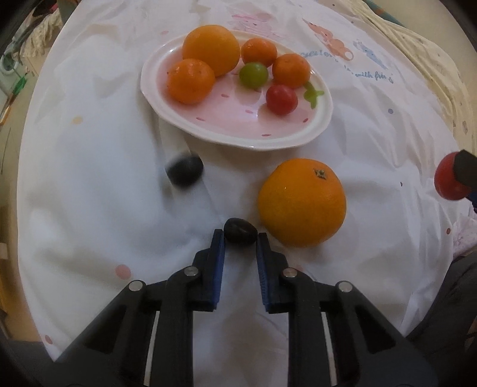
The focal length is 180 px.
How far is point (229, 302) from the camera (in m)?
0.108
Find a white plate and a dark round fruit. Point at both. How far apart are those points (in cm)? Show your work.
White plate: at (234, 116), depth: about 16.1 cm
Dark round fruit: at (186, 170), depth: about 11.5 cm
Offset across the image: about 6.3 cm
Depth offset = 16.1 - 11.5 = 4.6 cm
Total distance = sqrt(offset across the image^2 + depth offset^2) = sqrt(6.3^2 + 4.6^2) = 7.8 cm
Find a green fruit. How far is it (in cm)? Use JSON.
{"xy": [254, 74], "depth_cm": 16.0}
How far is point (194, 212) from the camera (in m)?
0.122
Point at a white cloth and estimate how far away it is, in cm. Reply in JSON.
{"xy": [97, 208], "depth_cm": 9.5}
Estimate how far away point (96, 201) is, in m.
0.096
